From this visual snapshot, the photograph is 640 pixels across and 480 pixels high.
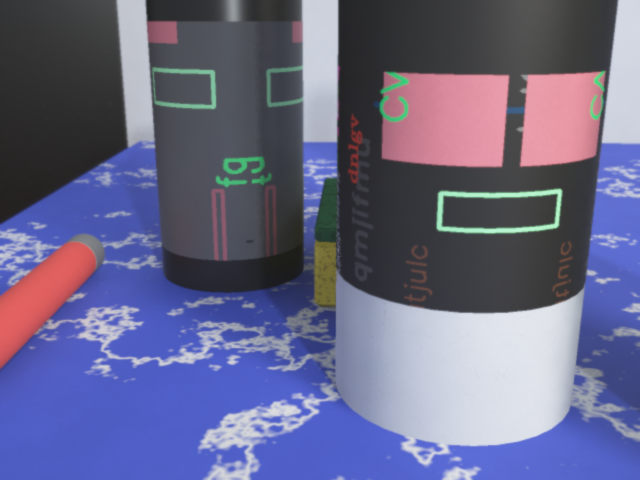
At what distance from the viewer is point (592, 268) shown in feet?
1.131

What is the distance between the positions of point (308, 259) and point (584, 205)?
0.183m

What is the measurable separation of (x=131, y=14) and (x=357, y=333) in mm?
560

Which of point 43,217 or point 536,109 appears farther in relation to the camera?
point 43,217

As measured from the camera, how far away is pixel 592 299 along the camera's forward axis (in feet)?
1.004

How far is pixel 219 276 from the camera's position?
31.1 centimetres

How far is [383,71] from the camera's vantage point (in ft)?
0.595

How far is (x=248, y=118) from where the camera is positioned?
29.3 centimetres

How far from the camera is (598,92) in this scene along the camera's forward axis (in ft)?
0.605

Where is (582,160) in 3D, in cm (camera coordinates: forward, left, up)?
(18.6, -6.8, 2.1)

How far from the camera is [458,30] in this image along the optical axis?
0.554 ft

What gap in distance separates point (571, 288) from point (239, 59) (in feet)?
0.522

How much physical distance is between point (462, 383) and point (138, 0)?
0.587 metres

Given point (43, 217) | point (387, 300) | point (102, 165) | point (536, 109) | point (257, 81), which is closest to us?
point (536, 109)

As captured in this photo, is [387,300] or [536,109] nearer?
[536,109]

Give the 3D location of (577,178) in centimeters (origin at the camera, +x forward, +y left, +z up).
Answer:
(18.6, -6.7, 1.6)

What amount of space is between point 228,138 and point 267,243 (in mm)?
49

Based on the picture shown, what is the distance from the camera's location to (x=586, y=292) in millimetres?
314

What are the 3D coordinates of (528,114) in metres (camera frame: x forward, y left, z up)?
(0.174, -0.051, 0.031)

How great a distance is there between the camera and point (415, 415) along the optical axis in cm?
20.1

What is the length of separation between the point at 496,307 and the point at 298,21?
0.168 metres

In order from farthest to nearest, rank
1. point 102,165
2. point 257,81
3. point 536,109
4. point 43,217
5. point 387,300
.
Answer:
point 102,165, point 43,217, point 257,81, point 387,300, point 536,109

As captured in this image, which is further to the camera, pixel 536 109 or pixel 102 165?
pixel 102 165
